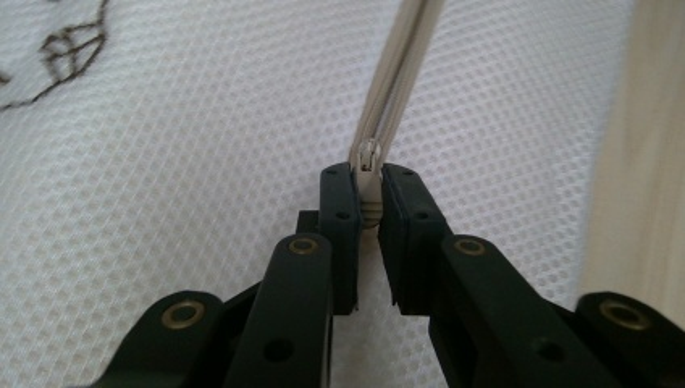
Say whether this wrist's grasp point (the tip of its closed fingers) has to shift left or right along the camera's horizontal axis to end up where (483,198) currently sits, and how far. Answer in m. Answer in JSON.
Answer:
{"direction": "right", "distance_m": 0.040}

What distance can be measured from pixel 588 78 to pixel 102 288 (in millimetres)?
187

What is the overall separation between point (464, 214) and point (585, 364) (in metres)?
0.077

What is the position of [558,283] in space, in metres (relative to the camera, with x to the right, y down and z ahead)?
(0.074, 0.031, 0.120)

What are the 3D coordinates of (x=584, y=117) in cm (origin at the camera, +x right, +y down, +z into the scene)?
(9.2, -3.0, 13.3)

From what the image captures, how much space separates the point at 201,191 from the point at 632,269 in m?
0.151

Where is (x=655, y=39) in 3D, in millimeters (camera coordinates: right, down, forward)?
(129, -64, 144)

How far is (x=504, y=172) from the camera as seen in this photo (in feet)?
0.412

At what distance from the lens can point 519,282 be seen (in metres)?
0.062

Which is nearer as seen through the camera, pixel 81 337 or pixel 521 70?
pixel 81 337

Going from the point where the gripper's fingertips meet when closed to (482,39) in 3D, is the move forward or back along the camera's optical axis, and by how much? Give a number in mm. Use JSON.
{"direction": "forward", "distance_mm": 22}

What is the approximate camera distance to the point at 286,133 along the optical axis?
0.119m

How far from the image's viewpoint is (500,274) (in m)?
0.064

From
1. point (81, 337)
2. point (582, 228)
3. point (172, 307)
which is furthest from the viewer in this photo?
point (582, 228)

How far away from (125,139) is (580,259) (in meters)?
0.160

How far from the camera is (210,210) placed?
0.368 feet

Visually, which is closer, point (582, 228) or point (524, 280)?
point (524, 280)

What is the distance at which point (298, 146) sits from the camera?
0.119m

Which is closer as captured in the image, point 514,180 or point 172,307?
point 172,307

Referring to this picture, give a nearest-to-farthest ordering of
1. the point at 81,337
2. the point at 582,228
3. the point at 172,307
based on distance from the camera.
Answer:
the point at 172,307 → the point at 81,337 → the point at 582,228

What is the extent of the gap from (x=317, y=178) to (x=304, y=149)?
0.011m

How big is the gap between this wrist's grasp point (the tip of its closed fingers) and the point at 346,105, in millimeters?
40

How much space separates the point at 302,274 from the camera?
0.211 feet

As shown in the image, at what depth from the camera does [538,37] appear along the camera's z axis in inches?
5.44

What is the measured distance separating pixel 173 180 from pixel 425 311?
0.282 ft

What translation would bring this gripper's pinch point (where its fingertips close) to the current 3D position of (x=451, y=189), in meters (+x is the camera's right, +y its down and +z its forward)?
(0.028, -0.009, 0.009)

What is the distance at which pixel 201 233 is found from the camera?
0.111m
